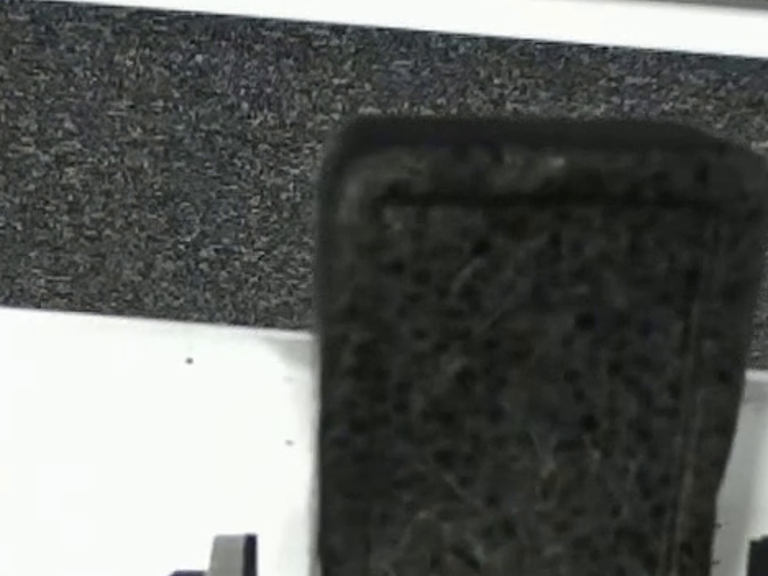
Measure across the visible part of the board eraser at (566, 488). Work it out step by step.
Actual span ≈ 5.1 cm
Edge pixels: (315, 480), (717, 494)
Span in the image = sqrt((717 - 315)^2 + (494 - 480)^2) = 402 px
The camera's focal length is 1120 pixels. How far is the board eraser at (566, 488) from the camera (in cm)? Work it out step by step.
Distance from the camera = focal length * actual span / span in the image = 1120 * 5.1 / 402 = 14.2 cm
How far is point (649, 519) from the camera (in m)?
0.143
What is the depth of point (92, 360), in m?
0.171
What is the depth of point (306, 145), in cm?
94.6
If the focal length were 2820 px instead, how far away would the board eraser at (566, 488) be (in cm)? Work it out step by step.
Distance from the camera = focal length * actual span / span in the image = 2820 * 5.1 / 402 = 35.8 cm
